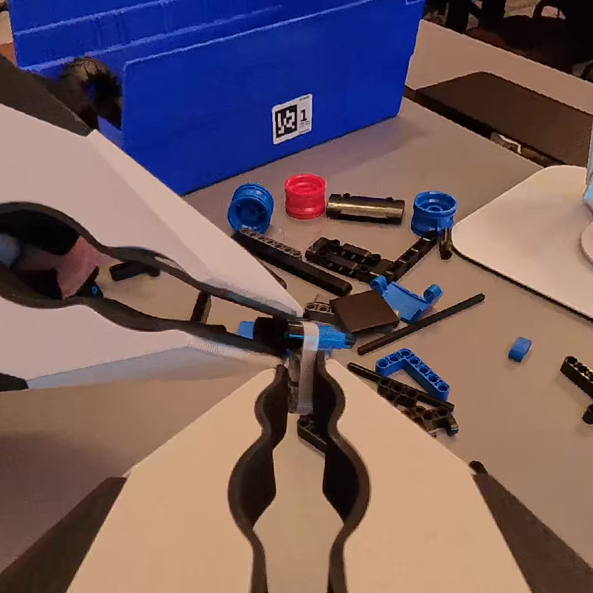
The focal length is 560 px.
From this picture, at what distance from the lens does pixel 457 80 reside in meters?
0.658

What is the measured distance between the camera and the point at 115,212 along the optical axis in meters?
0.141

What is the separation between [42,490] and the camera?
0.847ft

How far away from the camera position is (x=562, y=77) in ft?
2.168

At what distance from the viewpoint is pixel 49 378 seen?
0.461 ft

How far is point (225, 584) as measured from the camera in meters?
0.068
